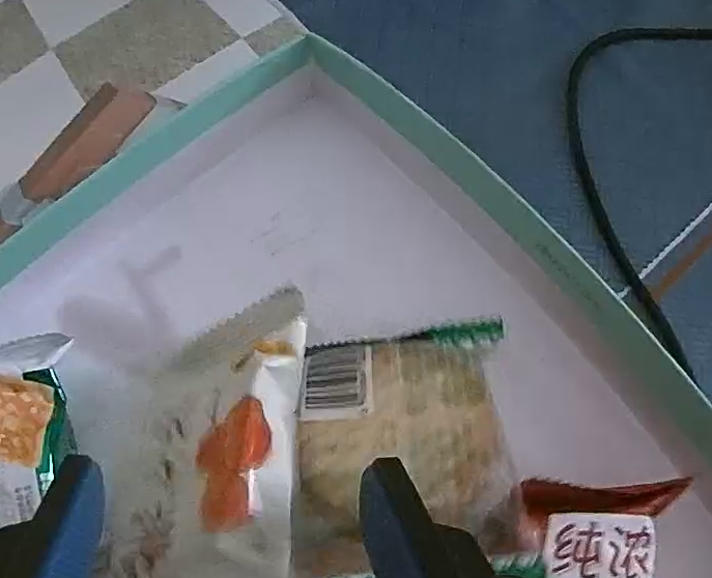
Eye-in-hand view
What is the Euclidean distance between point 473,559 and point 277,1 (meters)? 0.231 meters.
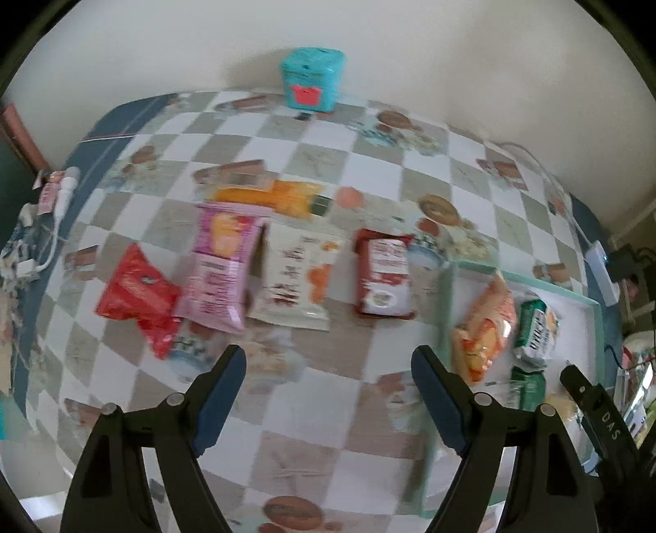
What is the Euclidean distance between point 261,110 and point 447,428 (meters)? 0.419 meters.
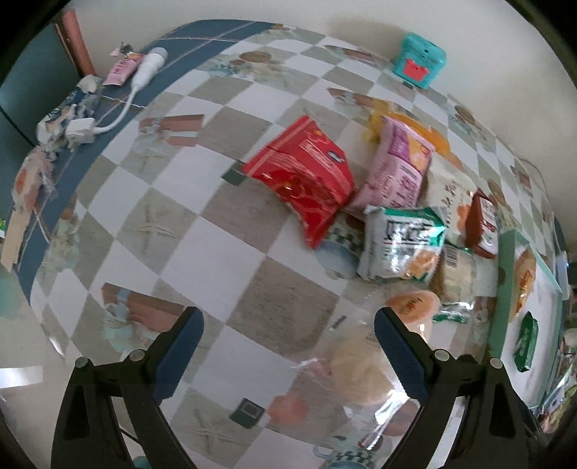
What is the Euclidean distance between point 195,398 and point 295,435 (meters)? 0.085 meters.
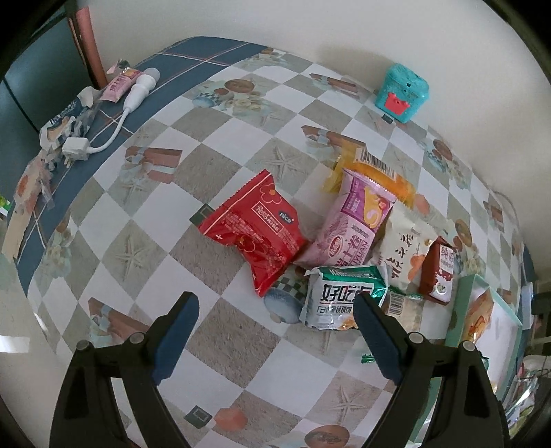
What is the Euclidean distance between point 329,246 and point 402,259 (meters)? 0.082 meters.
